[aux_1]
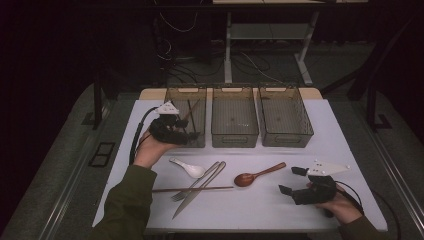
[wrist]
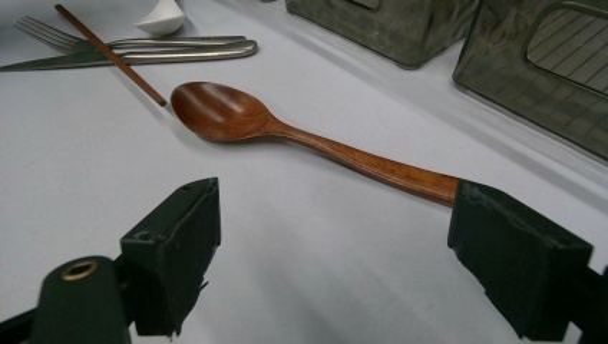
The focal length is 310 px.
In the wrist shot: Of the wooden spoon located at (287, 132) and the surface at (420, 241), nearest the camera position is the surface at (420, 241).
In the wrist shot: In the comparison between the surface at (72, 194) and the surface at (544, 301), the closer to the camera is the surface at (544, 301).
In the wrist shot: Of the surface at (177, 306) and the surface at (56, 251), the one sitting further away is the surface at (56, 251).
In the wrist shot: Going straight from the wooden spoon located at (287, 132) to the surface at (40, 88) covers 22 cm.
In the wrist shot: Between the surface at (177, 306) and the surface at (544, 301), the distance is 8 cm.
